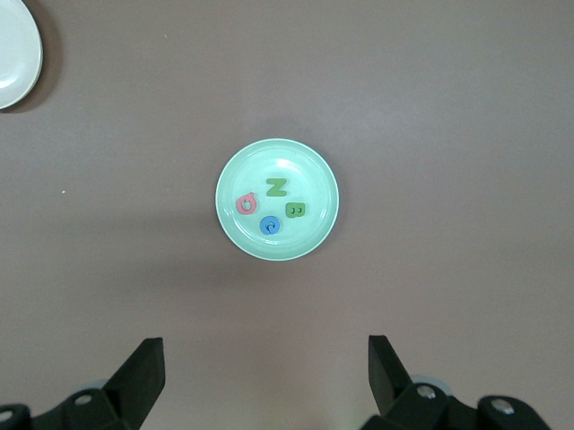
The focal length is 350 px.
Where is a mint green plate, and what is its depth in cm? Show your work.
Pixel: (275, 193)
Edges: (216, 199), (338, 199)
Size in pixels = 338 - 216 = 122 px
True size: about 19.7 cm
Distance = focal length * true size / size in pixels = 350 * 19.7 / 122 = 56.5 cm
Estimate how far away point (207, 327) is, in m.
0.621
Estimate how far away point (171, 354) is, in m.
0.631
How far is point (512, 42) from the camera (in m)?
0.536
